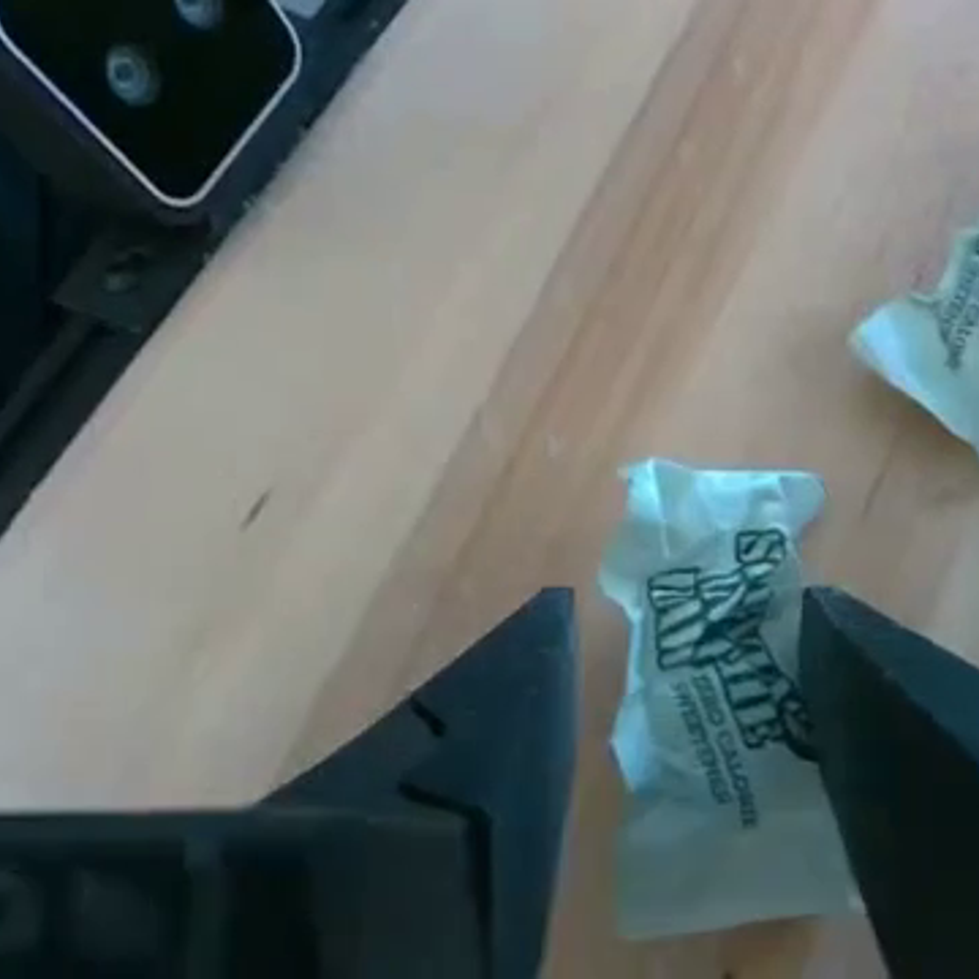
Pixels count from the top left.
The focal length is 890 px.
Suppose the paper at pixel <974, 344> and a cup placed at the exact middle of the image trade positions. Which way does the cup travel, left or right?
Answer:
Right.
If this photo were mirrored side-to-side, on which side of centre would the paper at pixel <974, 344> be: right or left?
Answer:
Left.
